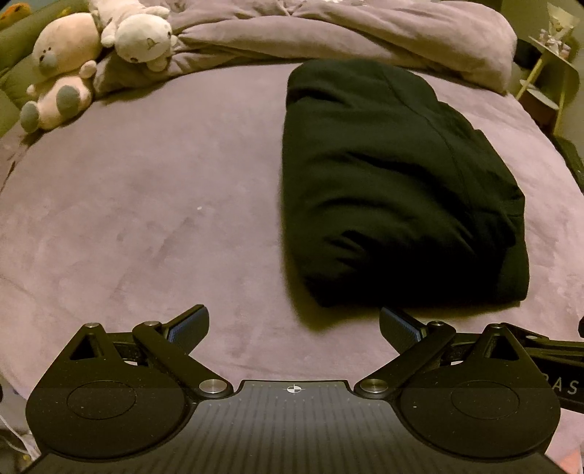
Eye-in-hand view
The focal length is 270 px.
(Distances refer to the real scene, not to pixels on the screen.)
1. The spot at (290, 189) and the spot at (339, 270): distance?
Approximately 0.095 m.
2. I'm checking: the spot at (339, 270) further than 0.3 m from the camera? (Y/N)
N
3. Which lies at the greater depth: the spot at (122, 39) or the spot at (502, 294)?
The spot at (122, 39) sits farther back.
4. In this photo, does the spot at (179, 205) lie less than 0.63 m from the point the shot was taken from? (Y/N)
Y
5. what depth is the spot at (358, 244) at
Maybe 0.189 m.
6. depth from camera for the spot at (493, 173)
Roughly 0.210 m from the viewpoint.
